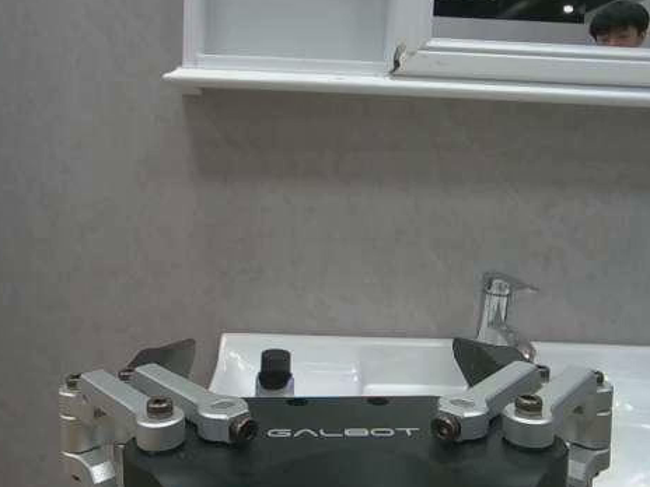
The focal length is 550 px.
The picture puts the spot at column 366, row 216 at a depth of 845 millimetres.
The picture puts the spot at column 91, row 322 at a depth of 844 millimetres.
The real-world distance between the spot at column 53, row 93 and the spot at column 577, row 237 is approximately 832 millimetres.
Looking through the camera, the spot at column 187, row 272 is about 841 millimetres away.
Measured from the camera, the spot at column 181, row 128 is 808 millimetres away.
A straight line from the spot at column 181, row 128 to the spot at column 366, row 216 would be 310 millimetres long.
